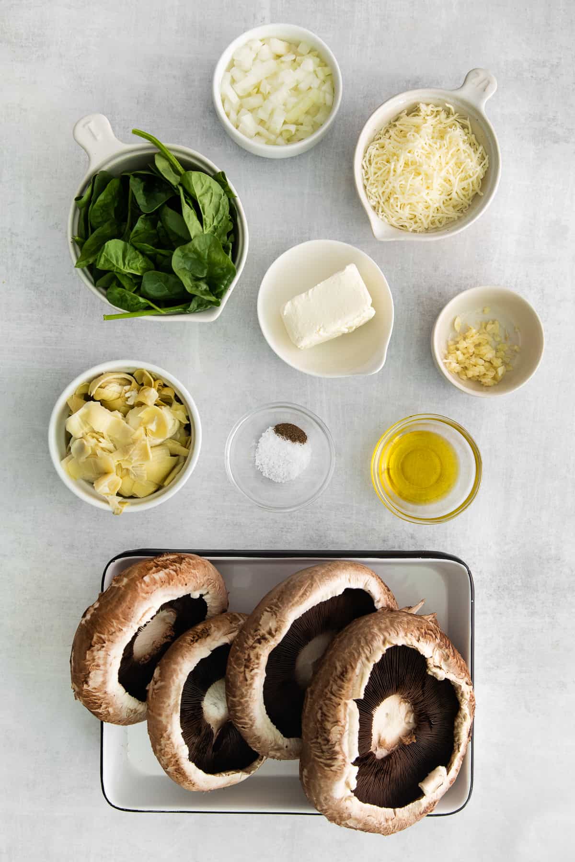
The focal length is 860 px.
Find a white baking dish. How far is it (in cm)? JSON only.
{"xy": [282, 777], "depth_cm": 59.1}
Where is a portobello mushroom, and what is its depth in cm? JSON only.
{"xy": [386, 722], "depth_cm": 51.6}
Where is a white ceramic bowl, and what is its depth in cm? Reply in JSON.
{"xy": [132, 160], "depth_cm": 55.7}
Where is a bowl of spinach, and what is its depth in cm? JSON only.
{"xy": [154, 228], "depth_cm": 54.7}
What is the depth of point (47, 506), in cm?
61.0
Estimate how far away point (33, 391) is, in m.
0.610
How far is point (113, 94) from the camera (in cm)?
60.8
